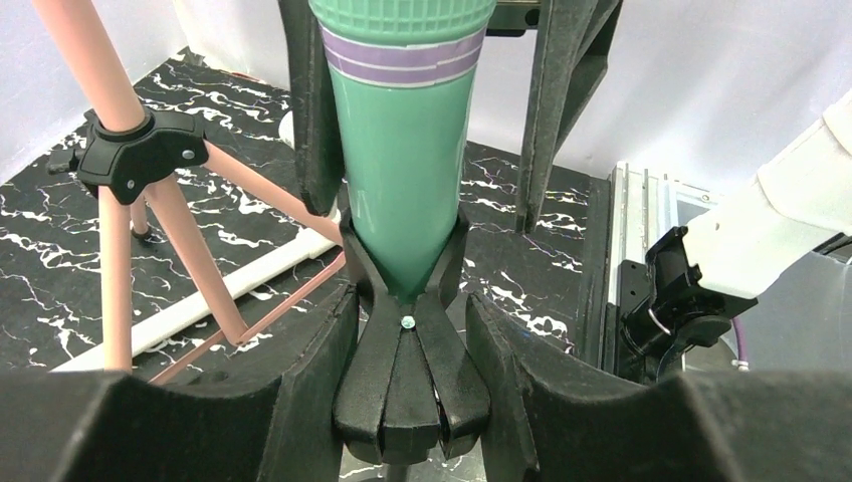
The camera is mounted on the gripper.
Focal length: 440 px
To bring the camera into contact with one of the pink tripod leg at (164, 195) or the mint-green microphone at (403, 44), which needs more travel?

The pink tripod leg

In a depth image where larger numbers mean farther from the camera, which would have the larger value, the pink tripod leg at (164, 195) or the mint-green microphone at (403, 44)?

The pink tripod leg

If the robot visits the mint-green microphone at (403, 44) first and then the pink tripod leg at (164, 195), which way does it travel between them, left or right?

Left

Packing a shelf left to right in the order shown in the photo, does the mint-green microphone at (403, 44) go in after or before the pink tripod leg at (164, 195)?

After

